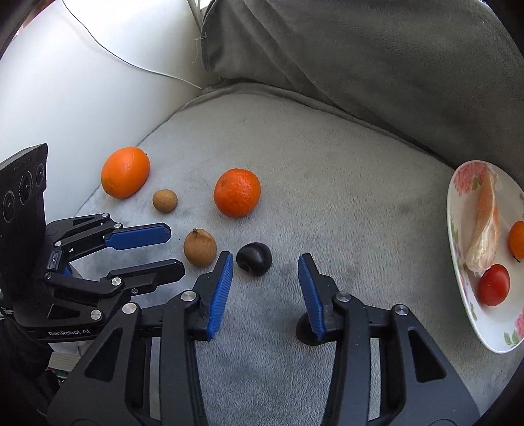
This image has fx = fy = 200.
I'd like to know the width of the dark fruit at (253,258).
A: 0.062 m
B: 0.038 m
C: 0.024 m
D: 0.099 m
C
